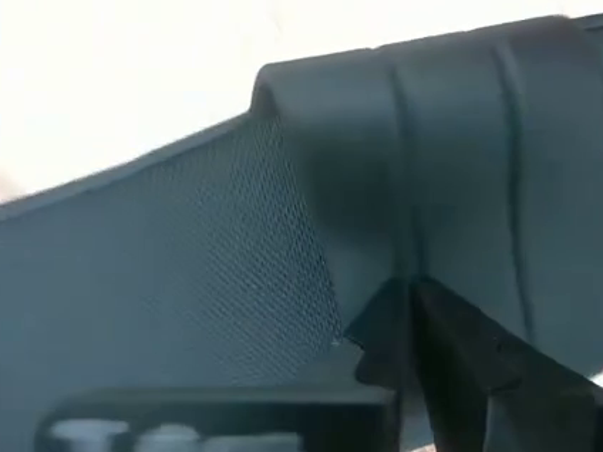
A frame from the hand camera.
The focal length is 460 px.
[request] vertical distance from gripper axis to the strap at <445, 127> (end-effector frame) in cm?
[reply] Go 3.4 cm up.
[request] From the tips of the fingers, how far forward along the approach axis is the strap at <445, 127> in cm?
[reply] Approx. 2.6 cm.
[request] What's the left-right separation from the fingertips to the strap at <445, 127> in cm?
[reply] Something like 1.0 cm right.
